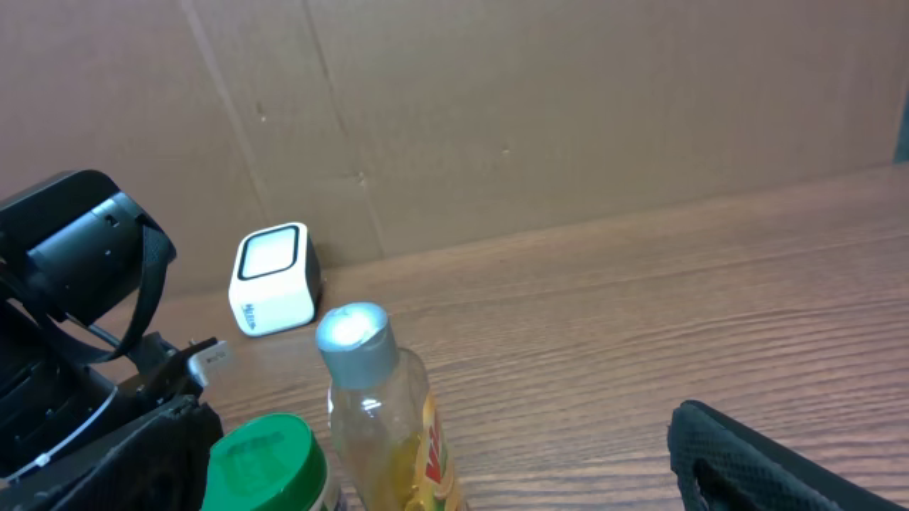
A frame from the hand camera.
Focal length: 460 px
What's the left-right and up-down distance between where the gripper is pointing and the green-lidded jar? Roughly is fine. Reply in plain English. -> Shift 9 cm to the left and 13 cm down.
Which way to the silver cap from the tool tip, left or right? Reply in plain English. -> The answer is left.
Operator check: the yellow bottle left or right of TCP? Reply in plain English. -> From what I can see, left.
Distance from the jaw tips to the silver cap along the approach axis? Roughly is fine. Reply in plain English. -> 8 cm forward.
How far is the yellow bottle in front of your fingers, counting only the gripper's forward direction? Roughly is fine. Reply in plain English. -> Approximately 7 cm.
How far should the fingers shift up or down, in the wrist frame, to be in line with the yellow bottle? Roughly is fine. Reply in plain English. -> You need 8 cm down.
